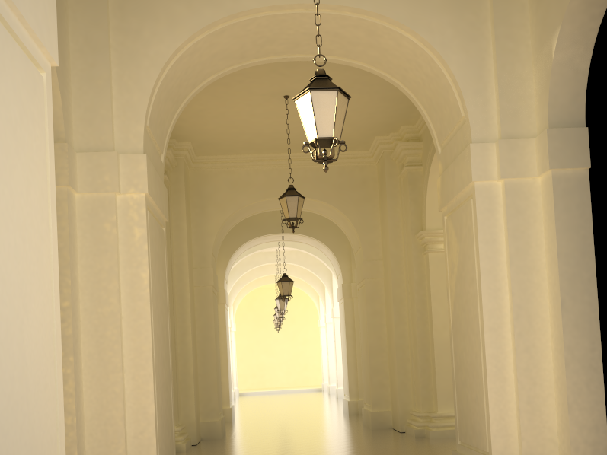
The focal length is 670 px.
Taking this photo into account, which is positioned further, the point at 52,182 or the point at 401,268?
the point at 401,268

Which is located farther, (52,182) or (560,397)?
(560,397)

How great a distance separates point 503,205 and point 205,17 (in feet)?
12.7

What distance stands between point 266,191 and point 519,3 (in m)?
9.06

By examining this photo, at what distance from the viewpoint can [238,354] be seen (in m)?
41.4

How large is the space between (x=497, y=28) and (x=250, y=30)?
9.20 ft

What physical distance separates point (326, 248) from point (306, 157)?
17.1 feet

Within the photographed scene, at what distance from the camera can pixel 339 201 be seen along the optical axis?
16200 mm

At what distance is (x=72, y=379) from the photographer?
256 inches

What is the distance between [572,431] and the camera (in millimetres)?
6639

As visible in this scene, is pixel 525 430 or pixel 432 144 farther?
pixel 432 144

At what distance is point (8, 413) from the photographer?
3.05 meters

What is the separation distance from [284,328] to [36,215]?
38718mm

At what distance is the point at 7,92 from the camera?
137 inches

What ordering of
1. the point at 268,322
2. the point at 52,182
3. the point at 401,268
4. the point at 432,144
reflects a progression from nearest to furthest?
1. the point at 52,182
2. the point at 432,144
3. the point at 401,268
4. the point at 268,322

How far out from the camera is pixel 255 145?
15.5 m

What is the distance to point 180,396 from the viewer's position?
14.1 metres

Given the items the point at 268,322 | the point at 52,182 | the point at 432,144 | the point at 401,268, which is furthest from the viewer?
the point at 268,322

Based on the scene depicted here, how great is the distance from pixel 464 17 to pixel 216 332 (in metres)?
10.3

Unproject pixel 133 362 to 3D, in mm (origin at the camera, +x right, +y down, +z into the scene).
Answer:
(-1797, 1420, 6944)

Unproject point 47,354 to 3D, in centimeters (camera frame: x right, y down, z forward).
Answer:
(-143, 71, 368)

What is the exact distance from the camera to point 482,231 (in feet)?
24.4

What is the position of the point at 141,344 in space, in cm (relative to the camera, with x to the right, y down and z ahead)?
(-172, 123, 699)
